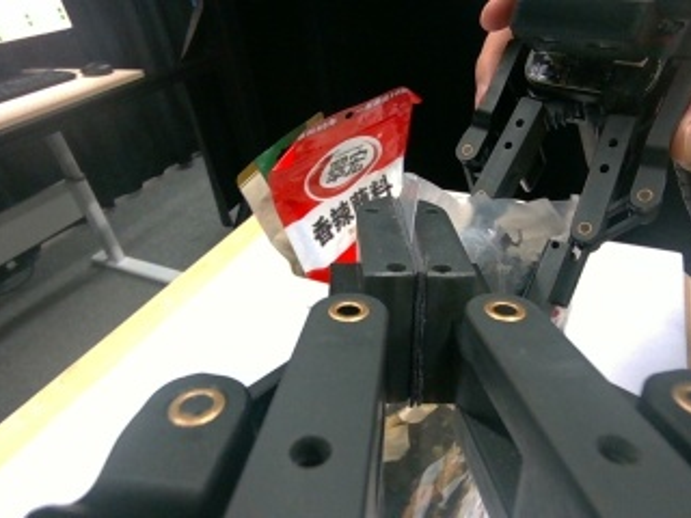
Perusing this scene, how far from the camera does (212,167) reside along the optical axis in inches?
61.40

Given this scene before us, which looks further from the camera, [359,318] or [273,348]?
[273,348]

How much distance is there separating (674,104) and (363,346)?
0.518 feet

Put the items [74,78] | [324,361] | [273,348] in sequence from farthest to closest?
[74,78] > [273,348] > [324,361]

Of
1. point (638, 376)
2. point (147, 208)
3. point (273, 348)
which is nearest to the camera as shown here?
point (638, 376)

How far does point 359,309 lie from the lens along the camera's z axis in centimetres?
7.8

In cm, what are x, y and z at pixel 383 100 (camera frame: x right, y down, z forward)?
(3.4, -14.1, 41.6)

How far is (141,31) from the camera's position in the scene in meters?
2.255

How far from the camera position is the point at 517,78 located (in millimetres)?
197

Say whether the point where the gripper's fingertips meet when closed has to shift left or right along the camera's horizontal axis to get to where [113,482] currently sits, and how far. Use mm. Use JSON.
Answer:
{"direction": "left", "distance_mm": 34}

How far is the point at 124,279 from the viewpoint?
1.871 metres

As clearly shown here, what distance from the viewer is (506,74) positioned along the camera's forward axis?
0.633ft

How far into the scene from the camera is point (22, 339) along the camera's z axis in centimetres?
165.0

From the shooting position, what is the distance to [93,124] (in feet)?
7.391

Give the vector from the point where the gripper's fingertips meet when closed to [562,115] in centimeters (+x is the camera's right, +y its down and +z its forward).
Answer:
(8.2, -5.6, 8.5)

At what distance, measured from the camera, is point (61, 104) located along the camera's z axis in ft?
3.807

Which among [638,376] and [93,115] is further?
[93,115]

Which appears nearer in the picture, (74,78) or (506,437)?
(506,437)

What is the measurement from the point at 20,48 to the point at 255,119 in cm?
94.7

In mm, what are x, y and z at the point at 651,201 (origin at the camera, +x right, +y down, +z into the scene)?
(107, -20, 158)

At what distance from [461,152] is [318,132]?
208mm

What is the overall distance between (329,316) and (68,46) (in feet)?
7.837

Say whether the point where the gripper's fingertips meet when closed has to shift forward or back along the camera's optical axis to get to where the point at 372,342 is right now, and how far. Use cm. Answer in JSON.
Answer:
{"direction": "back", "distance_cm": 3.8}

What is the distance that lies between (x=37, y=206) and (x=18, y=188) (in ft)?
1.361

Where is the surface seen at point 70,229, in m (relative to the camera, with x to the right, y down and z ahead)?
(-1.311, -0.139, 2.289)

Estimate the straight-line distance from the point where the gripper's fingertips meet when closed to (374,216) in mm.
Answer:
6

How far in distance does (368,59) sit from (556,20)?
1070 mm
